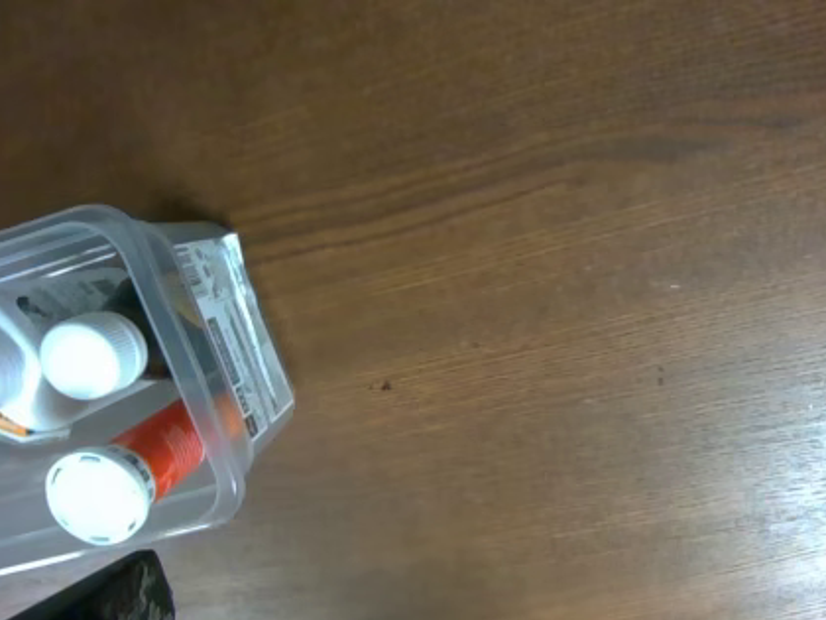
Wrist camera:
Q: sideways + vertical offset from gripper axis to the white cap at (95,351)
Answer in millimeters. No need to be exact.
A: left 134 mm, then down 21 mm
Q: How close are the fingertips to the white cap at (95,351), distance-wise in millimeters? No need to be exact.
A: about 187 mm
